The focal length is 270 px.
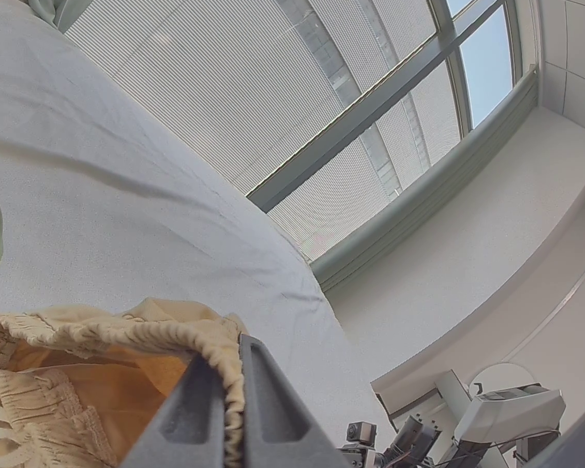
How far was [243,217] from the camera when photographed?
1.10m

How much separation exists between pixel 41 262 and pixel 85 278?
0.06 m

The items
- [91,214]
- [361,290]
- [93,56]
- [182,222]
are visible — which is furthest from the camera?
[361,290]

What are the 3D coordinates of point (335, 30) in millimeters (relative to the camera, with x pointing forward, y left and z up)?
(1134, -268, 996)

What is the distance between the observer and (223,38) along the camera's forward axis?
0.95 m

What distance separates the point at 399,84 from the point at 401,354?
172.7cm

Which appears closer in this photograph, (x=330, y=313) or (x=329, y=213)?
(x=330, y=313)

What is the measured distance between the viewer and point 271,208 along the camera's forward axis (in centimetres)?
155.0

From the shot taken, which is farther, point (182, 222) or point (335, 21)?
point (335, 21)

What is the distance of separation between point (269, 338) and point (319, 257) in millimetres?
1444

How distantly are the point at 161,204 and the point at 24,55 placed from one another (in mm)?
500

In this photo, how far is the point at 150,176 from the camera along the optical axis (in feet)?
1.89

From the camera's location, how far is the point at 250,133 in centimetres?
132.4

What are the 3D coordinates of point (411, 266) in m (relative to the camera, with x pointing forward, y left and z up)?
(2.051, -0.917, -0.257)

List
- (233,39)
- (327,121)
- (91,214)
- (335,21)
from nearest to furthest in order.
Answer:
(91,214) → (233,39) → (335,21) → (327,121)

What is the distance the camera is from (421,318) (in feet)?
6.16

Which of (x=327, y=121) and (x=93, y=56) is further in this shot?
(x=327, y=121)

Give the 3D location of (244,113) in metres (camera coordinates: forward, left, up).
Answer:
(1.235, 0.223, 0.598)

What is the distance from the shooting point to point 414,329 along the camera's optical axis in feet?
6.13

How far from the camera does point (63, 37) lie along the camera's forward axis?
552 millimetres

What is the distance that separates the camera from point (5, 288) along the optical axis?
6.46 inches

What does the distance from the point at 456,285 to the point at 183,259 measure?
1.98 metres

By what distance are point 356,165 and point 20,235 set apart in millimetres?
1664
